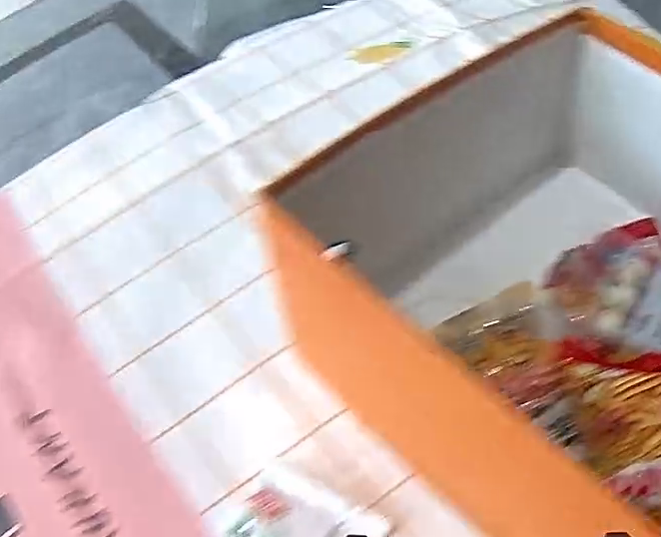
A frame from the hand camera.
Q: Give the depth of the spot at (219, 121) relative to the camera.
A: 49.9 cm
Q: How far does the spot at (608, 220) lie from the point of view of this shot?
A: 41.4 cm
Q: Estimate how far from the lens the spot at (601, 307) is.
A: 32.9 cm
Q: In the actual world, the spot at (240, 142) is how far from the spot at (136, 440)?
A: 21.0 cm
